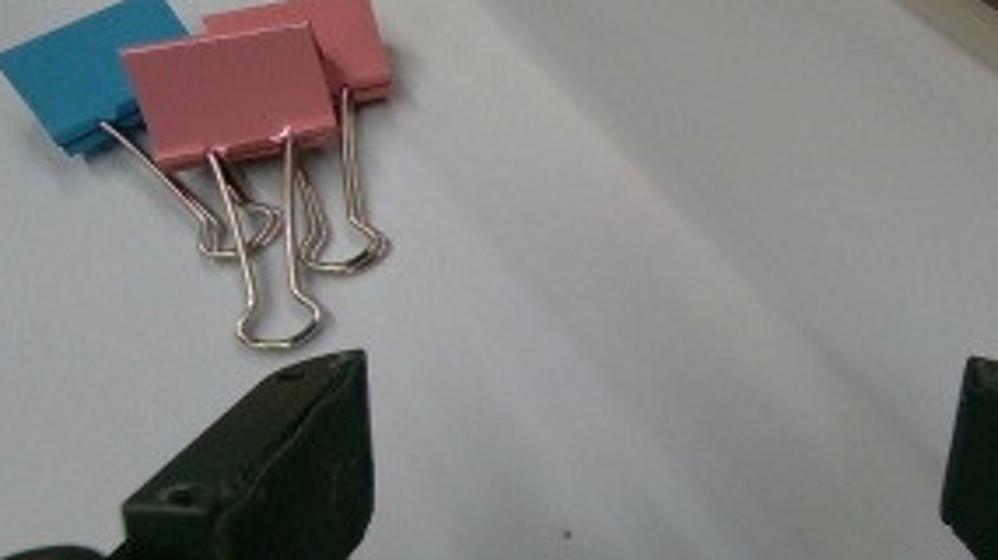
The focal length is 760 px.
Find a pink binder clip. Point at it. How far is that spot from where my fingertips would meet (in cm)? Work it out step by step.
Where the fingertips would meet: at (644, 380), depth ≈ 11.2 cm
Pink binder clip: at (232, 89), depth ≈ 17.5 cm
Ahead = object depth - fingertip depth = 17.5 - 11.2 = 6.3 cm
Right of the fingertips ≈ -9.0 cm
Down from the fingertips ≈ -6.4 cm
Distance = sqrt(ahead^2 + right^2 + down^2) = sqrt(6.3^2 + (-9.0)^2 + (-6.4)^2) = 12.7 cm
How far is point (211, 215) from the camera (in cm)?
18.0
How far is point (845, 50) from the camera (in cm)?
21.4
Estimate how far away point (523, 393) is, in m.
0.160
